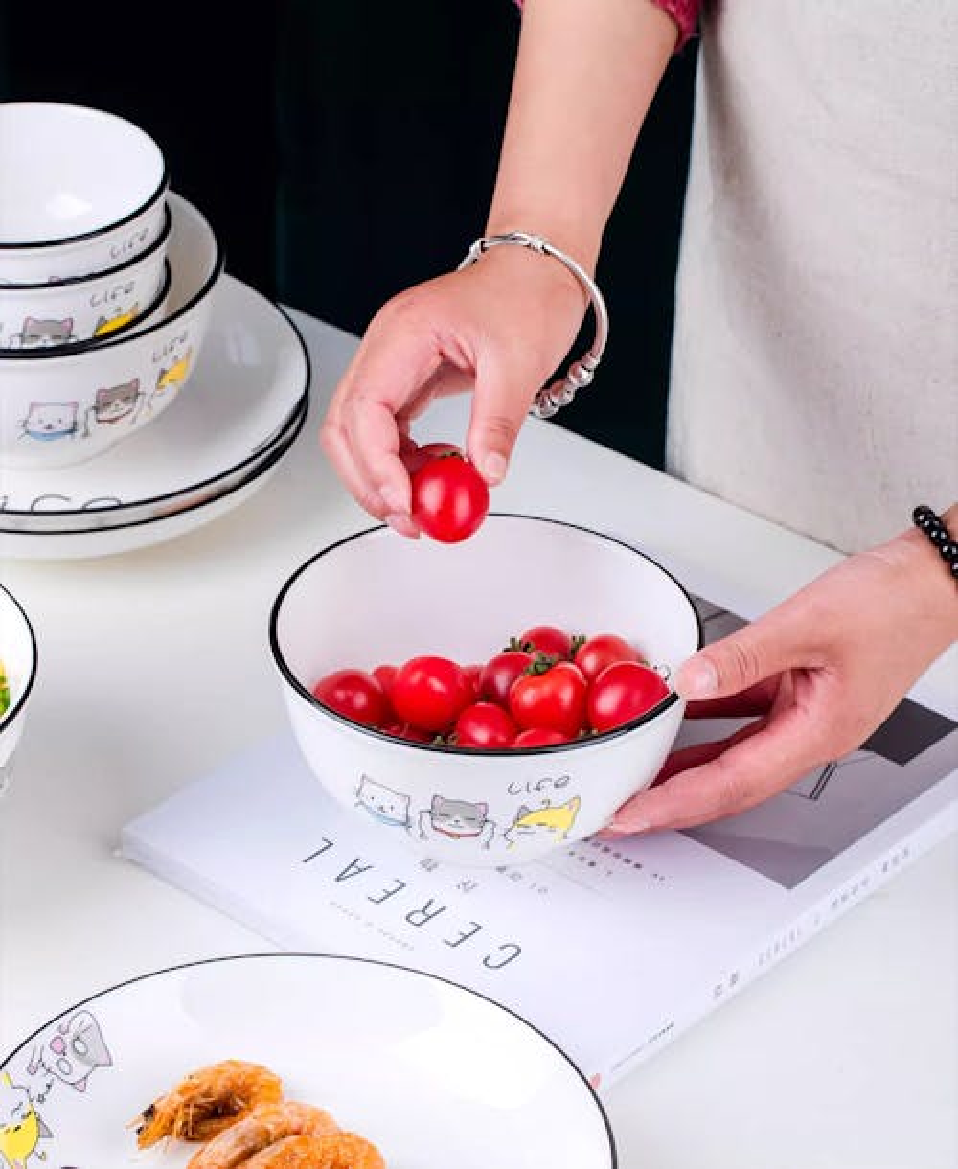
What's the distance to the small white bowl at x=470, y=627 from the camera position? Roughly is fine. Write numbers in words. Answer: one thousand ninety-seven millimetres
Say the depth of pixel x=259, y=928. Roughly is fine. Write numbers in words. Answer: nine hundred ninety millimetres
Identify the one closer to the camera: the silver bangle bracelet at x=598, y=309 or pixel x=456, y=798. Answer: pixel x=456, y=798
How far is the red cherry tomato at x=449, y=499 from me, looking through this camera? Roughly is fine. Write numbers in words. Answer: one thousand eighteen millimetres
